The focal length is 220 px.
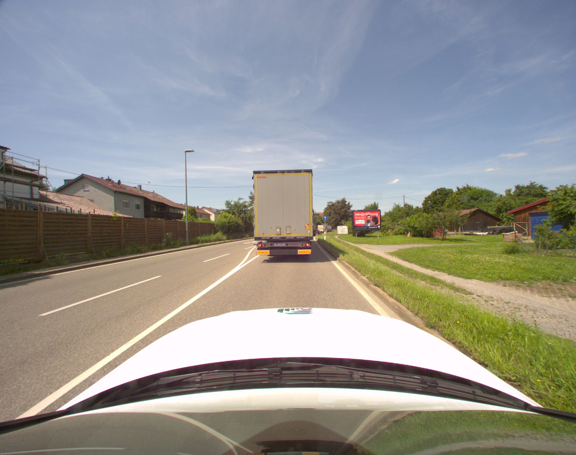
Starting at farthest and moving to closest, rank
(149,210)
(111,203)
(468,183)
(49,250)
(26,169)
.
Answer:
(468,183)
(149,210)
(111,203)
(26,169)
(49,250)

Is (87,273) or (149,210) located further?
(149,210)

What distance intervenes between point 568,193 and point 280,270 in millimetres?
27087

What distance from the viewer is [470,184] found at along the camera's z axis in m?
53.5

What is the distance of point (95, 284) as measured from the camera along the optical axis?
19.7 ft

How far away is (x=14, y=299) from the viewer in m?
4.91

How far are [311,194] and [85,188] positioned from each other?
133 ft

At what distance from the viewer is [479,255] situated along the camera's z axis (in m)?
11.9

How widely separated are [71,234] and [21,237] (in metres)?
1.70

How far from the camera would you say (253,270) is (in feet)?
25.9

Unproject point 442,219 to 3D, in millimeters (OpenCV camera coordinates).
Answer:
(17947, -799, 25676)

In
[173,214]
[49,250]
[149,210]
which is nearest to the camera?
[49,250]

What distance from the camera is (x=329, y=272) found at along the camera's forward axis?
7188 mm

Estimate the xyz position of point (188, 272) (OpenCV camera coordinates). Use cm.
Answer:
(-364, 160, 758)

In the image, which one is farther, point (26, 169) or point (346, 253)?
point (26, 169)

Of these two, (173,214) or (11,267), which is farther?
(173,214)

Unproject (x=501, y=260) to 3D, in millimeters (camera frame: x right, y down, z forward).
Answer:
(9593, 1528, 9892)

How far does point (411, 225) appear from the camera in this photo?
29.9 meters

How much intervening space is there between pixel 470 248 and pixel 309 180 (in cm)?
1390

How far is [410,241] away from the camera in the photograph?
24.9 metres

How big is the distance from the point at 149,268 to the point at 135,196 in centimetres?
3688

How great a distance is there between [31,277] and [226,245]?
42.7ft

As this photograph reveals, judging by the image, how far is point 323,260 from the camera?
9511 mm
